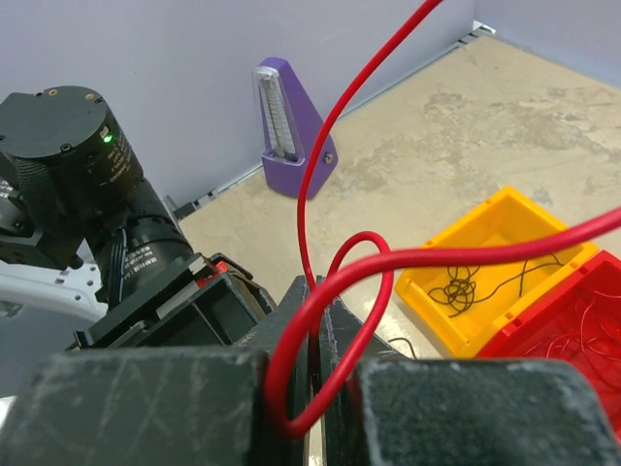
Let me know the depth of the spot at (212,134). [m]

0.665 m.

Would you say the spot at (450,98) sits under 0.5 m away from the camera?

No.

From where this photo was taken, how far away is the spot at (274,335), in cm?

8.8 cm.

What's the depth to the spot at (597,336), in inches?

16.0 in.

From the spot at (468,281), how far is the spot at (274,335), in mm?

435 mm.

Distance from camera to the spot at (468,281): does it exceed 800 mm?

No.

